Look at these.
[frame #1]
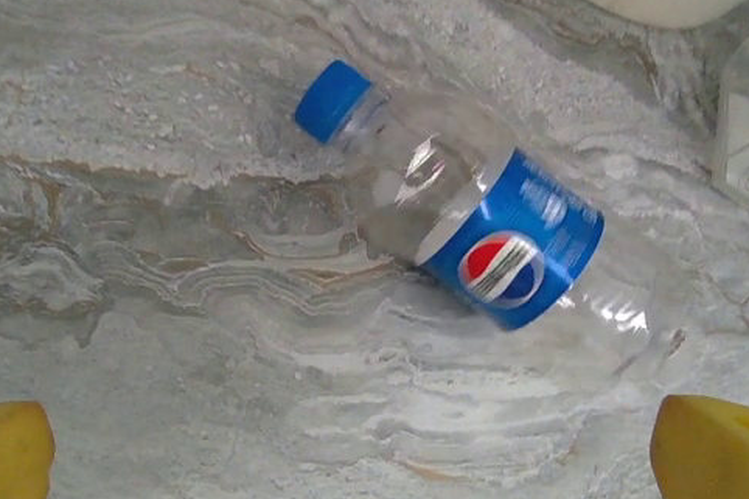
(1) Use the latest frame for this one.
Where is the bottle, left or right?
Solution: right
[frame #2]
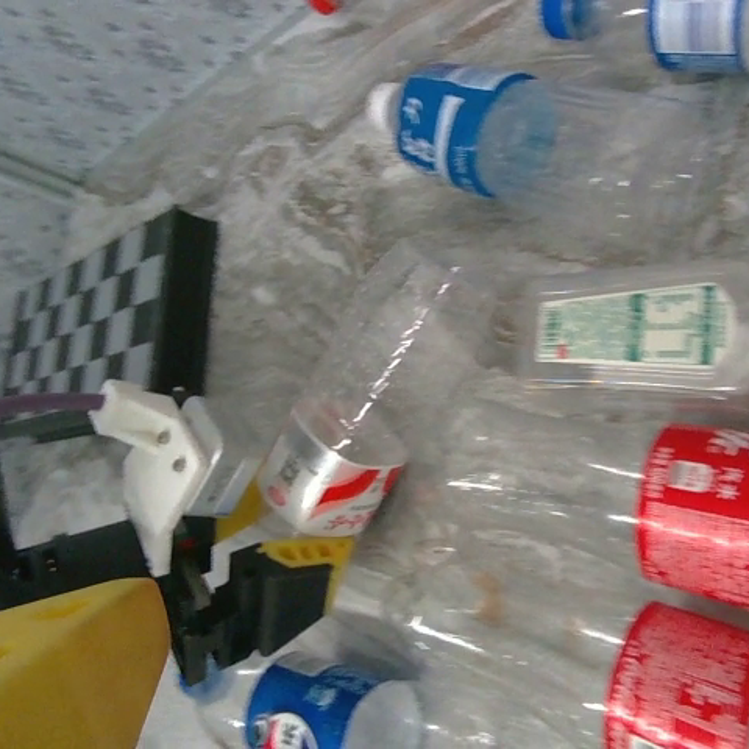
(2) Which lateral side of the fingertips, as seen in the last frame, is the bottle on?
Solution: right
